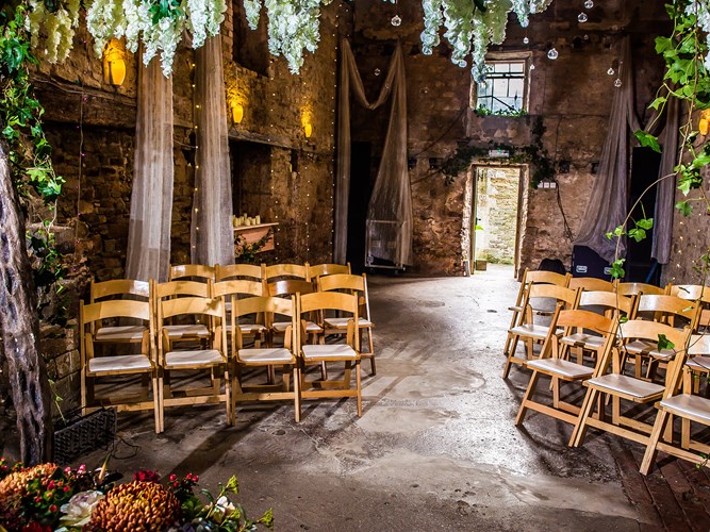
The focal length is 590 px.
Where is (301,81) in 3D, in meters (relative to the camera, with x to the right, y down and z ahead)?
(-0.80, -2.78, 8.87)

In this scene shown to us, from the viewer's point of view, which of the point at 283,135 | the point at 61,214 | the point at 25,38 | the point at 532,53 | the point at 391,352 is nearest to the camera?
the point at 25,38

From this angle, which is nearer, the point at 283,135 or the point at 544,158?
the point at 283,135

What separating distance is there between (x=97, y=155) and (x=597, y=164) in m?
8.58

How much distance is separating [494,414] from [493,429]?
285mm

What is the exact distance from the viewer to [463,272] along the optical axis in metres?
11.4

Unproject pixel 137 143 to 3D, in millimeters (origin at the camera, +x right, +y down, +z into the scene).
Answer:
(-1938, -1098, 5292)

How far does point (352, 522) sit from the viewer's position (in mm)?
2759

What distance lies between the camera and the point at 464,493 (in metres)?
3.06

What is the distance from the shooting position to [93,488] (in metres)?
1.76

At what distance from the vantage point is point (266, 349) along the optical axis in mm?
4195

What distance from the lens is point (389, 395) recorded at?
4546 mm

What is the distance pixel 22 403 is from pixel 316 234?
7774 mm

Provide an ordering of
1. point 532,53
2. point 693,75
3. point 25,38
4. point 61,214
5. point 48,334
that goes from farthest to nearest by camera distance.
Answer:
point 532,53 > point 61,214 > point 48,334 > point 25,38 > point 693,75

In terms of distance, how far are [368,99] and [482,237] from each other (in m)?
4.87

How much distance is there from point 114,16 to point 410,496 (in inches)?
103

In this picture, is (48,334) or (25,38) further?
(48,334)

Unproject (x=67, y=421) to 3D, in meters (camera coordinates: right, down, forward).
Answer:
(-1.59, 0.86, 3.29)

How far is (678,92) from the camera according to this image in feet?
5.85

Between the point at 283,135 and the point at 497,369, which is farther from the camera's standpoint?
the point at 283,135

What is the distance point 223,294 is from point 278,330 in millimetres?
564

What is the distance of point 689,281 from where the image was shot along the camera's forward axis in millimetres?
7959

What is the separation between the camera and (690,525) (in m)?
2.81
